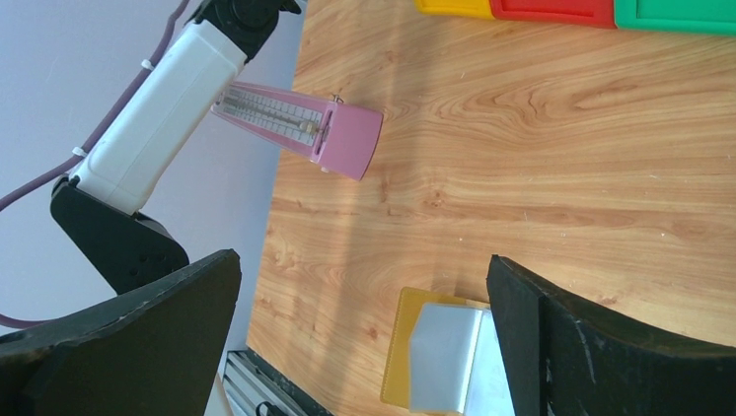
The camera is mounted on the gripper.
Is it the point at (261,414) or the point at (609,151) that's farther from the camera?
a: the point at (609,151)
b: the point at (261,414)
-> b
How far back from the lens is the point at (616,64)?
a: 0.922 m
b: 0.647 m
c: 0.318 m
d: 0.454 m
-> c
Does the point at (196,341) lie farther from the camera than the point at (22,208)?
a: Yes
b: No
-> b
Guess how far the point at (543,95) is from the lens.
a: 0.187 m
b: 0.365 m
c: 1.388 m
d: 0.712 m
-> b
